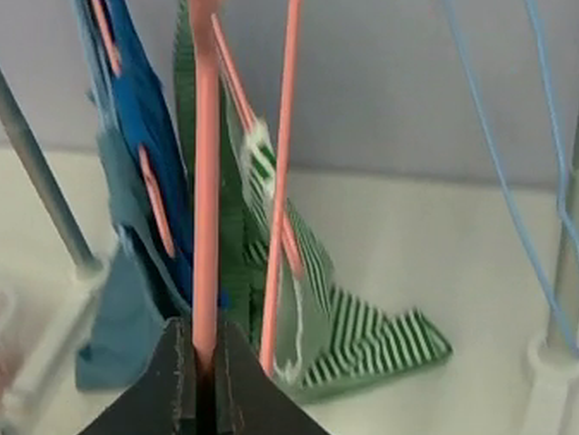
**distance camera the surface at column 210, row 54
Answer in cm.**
Approximately 12.1 centimeters.

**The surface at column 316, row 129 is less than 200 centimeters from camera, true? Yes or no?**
Yes.

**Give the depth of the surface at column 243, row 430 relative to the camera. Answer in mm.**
Approximately 84 millimeters.

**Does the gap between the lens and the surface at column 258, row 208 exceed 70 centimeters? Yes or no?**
No.

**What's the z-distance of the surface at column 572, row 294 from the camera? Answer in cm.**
Approximately 56.3 centimeters.

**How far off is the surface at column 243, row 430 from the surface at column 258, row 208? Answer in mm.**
Approximately 372 millimeters.

